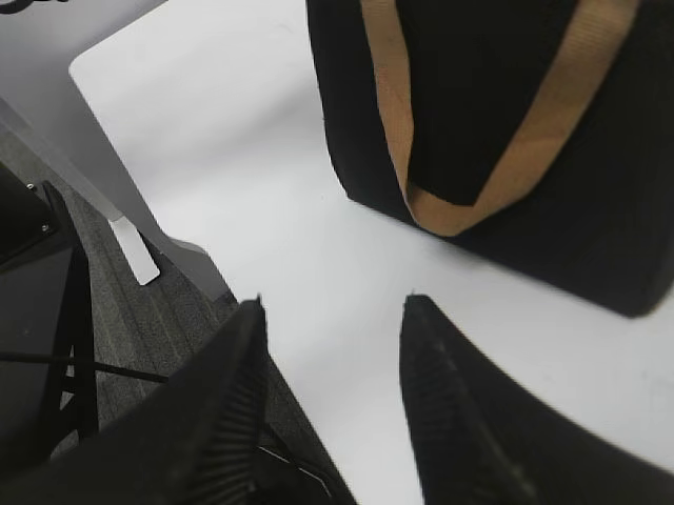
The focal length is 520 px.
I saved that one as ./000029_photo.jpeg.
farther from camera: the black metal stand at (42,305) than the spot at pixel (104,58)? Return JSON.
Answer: {"answer": false}
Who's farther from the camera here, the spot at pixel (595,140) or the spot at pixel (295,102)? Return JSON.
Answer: {"answer": "spot at pixel (295,102)"}
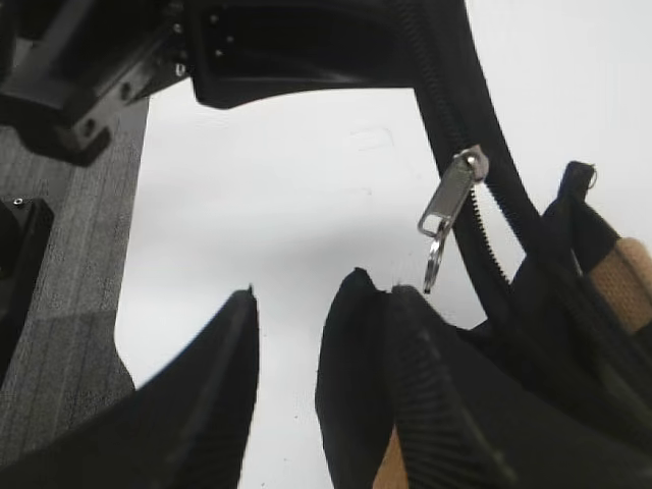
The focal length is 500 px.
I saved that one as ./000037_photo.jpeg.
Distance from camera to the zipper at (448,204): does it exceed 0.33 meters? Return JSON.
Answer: {"answer": false}
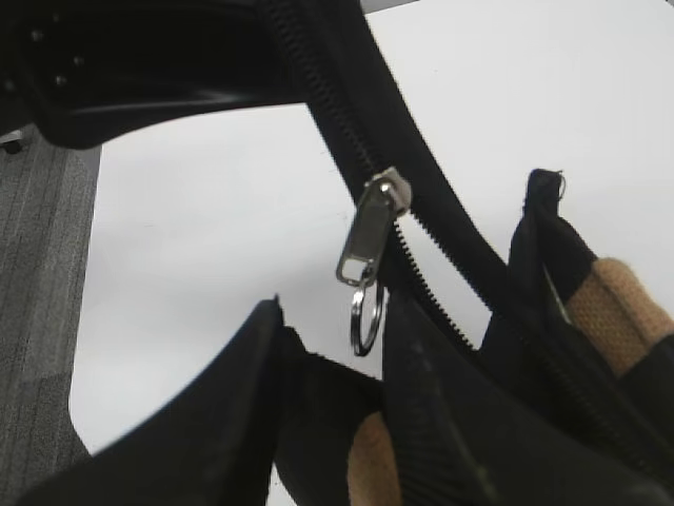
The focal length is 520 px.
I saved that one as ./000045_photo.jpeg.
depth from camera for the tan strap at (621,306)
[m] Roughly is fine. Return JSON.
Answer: {"answer_m": 0.14}
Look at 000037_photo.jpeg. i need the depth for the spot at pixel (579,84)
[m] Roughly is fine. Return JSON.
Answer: {"answer_m": 0.46}
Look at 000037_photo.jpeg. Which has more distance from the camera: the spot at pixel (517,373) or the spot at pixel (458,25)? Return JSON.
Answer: {"answer": "spot at pixel (517,373)"}
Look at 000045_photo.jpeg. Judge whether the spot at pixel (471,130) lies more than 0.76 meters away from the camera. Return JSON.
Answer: {"answer": false}
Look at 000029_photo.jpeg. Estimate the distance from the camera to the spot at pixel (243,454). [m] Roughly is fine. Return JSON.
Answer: {"answer_m": 0.10}
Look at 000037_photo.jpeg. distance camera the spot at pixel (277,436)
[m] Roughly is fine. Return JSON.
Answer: {"answer_m": 0.32}
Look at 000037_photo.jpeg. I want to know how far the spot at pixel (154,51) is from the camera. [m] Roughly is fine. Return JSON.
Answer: {"answer_m": 0.15}
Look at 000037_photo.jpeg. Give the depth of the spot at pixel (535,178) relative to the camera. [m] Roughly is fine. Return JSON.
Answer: {"answer_m": 0.40}
